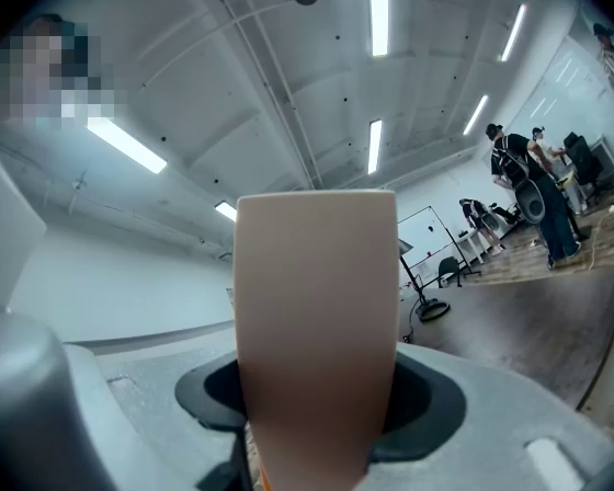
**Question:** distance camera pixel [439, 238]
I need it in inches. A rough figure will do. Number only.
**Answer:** 107

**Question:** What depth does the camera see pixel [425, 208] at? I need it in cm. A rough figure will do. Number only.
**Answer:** 292

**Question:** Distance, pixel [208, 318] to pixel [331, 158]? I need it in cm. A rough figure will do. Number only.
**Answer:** 415

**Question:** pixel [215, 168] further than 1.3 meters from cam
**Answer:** Yes.

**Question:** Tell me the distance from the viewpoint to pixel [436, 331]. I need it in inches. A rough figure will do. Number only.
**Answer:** 17

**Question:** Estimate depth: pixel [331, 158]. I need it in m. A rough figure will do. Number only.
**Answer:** 3.42

